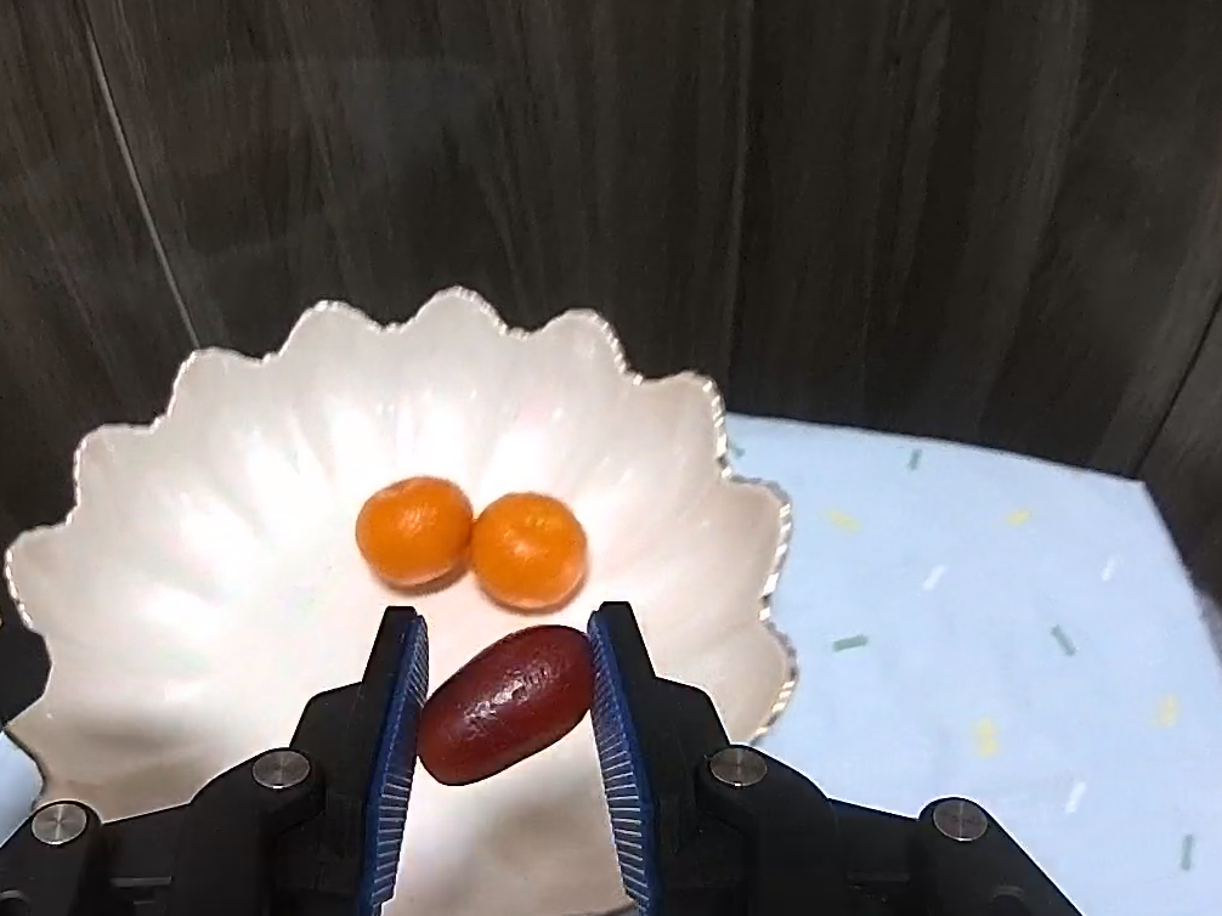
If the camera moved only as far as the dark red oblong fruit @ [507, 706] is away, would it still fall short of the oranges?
yes
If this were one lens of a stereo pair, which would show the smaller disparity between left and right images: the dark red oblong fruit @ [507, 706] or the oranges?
the oranges
